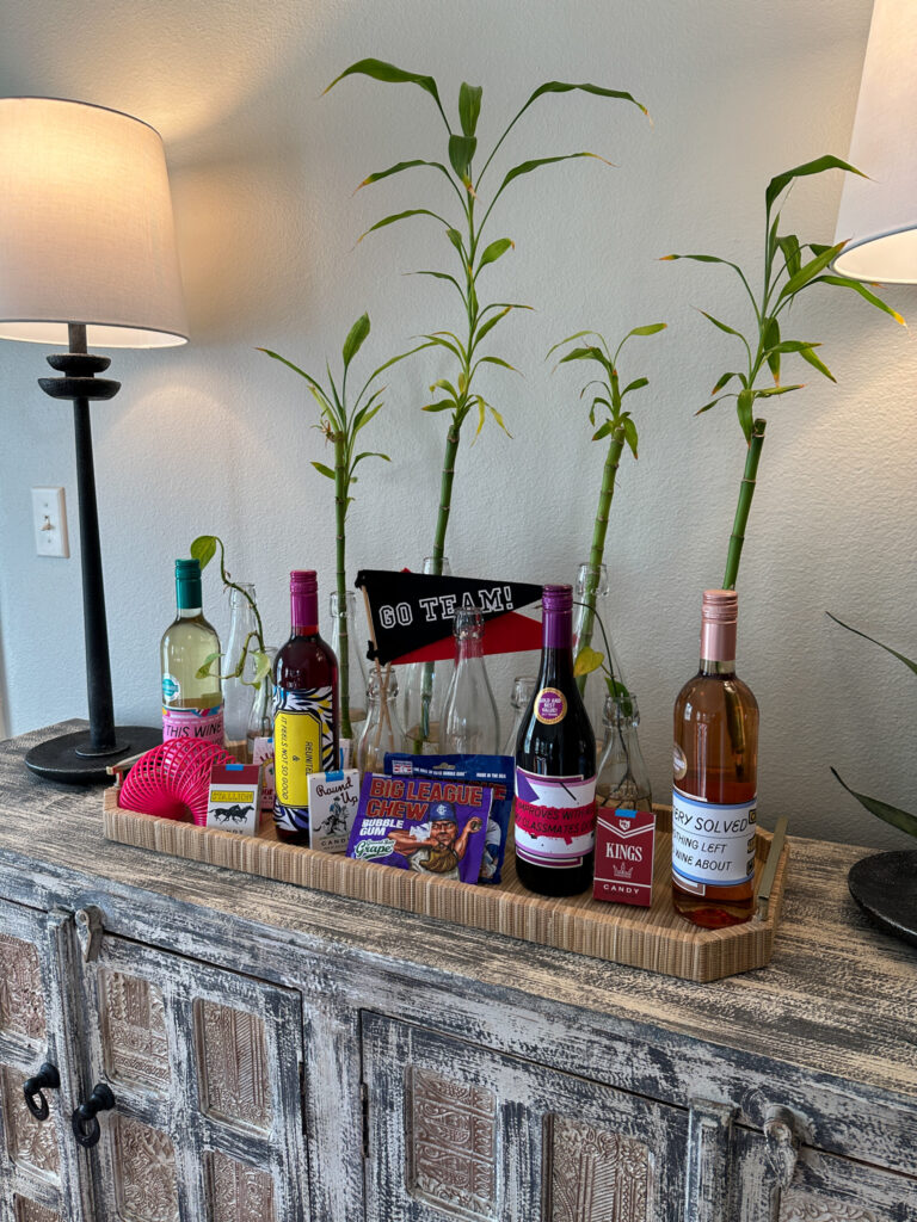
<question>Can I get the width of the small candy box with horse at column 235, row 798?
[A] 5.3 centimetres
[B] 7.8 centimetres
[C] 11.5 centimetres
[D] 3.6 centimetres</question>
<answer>A</answer>
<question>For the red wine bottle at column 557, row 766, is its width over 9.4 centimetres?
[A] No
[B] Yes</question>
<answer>A</answer>
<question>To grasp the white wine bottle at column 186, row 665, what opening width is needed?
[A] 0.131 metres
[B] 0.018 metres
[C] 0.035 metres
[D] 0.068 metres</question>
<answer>D</answer>
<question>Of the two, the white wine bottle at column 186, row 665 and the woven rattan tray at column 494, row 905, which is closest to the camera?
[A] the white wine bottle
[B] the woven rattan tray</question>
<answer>B</answer>
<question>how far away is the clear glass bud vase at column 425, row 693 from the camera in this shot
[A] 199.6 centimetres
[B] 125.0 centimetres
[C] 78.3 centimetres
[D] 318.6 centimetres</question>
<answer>B</answer>
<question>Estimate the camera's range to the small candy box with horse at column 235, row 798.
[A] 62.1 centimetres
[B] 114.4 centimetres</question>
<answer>B</answer>
